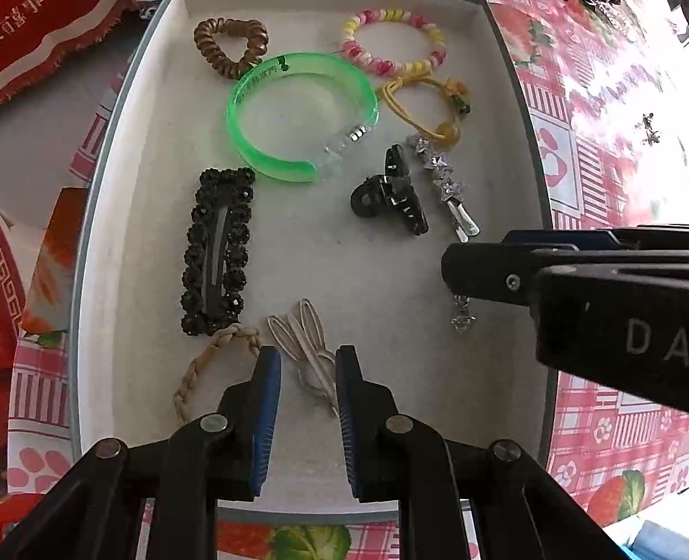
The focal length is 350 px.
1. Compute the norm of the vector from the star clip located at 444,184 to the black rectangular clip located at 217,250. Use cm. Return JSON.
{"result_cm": 11.2}
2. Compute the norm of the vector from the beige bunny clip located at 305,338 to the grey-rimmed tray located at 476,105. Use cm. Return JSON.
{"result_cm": 16.3}
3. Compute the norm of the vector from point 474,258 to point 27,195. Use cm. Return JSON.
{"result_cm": 103.8}
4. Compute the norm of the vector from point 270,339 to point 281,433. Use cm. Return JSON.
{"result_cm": 4.3}
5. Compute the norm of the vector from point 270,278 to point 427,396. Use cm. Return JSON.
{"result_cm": 8.9}
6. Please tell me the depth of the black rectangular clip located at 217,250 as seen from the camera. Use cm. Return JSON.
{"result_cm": 14.8}
